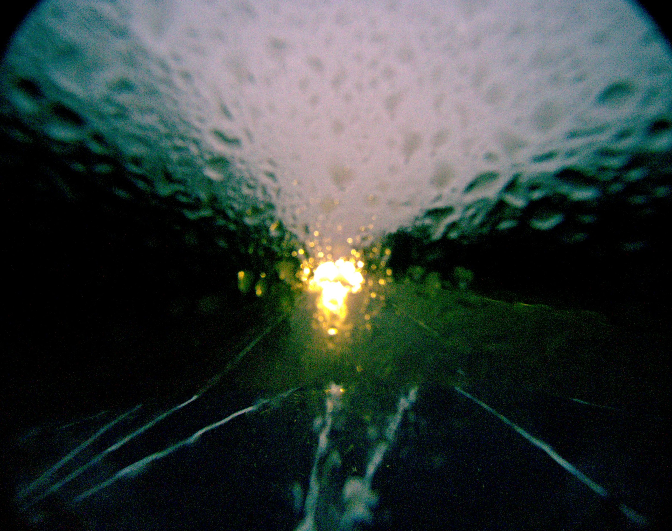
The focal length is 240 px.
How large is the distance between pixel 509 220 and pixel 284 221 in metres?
66.9

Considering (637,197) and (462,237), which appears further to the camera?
(462,237)

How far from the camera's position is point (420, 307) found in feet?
30.4

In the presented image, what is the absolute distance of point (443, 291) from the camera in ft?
44.9

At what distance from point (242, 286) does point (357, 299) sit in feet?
29.8

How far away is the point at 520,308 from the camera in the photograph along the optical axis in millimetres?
8385

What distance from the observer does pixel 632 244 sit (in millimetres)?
10547

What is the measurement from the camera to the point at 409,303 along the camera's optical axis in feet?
33.3

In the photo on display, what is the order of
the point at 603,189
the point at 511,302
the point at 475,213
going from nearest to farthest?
the point at 511,302
the point at 603,189
the point at 475,213

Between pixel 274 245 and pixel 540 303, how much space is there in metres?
15.3

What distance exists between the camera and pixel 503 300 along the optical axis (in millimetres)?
9916

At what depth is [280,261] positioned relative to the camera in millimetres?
17345

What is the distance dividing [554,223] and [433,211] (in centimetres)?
1792

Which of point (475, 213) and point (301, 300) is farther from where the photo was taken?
point (475, 213)

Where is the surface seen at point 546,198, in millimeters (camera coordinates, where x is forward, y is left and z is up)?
(14570, -12888, 4315)

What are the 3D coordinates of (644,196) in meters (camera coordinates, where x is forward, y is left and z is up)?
(8.84, -11.50, 2.68)

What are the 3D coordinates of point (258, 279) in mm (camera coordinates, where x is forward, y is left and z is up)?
(20500, 6892, -992)

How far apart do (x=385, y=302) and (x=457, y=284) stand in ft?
30.1

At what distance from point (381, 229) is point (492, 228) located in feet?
132

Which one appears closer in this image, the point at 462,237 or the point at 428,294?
the point at 428,294

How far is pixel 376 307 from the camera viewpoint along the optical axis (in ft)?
31.2

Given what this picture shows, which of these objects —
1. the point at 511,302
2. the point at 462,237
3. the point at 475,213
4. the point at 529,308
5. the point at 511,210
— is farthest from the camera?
the point at 462,237

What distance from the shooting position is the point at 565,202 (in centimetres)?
1172
